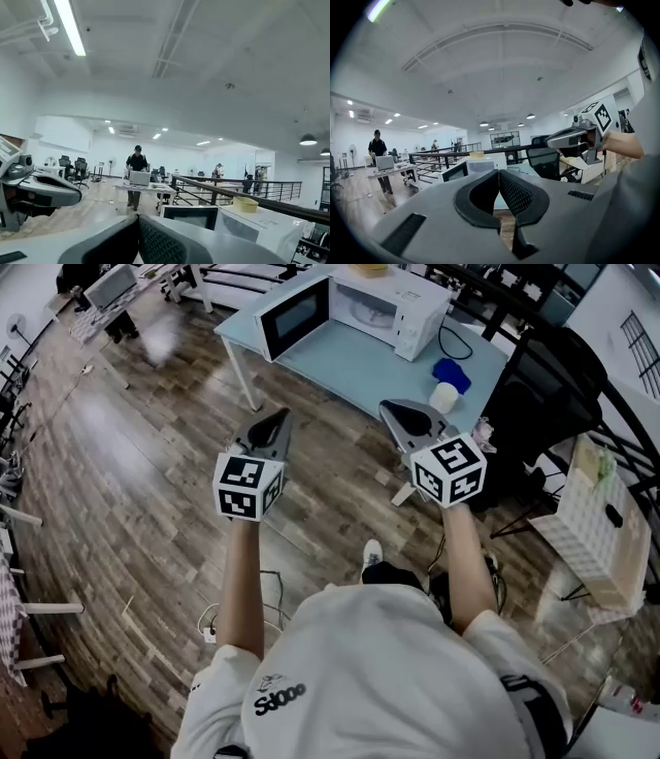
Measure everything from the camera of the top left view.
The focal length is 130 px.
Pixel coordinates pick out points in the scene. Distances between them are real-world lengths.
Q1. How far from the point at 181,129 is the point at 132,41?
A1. Close to 2.2 m.

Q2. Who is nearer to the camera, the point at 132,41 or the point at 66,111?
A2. Going with the point at 132,41.

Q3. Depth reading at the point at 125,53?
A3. Estimated at 2.4 m.

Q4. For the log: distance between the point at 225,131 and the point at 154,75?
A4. Roughly 2.3 m in a straight line.

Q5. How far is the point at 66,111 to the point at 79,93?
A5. Around 0.5 m, point to point.

